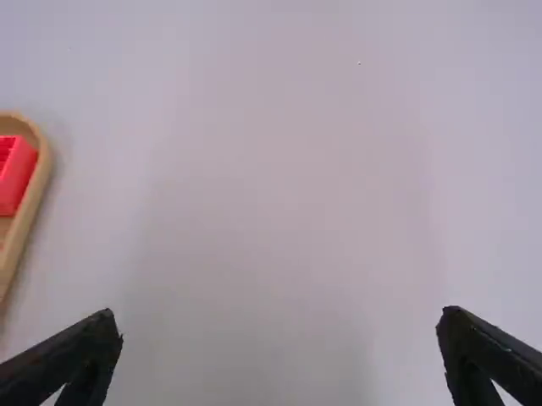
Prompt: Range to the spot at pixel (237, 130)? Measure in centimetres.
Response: I'd estimate 19.0 cm.

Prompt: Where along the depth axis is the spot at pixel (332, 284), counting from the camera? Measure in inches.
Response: 6.0 in, roughly.

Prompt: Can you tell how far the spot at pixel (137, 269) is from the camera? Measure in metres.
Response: That's 0.151 m.

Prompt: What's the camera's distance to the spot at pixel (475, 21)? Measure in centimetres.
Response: 25.1 cm, roughly.

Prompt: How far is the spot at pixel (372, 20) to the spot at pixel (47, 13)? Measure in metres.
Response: Straight line: 0.234 m.

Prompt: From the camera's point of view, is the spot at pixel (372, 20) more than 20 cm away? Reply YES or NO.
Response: YES

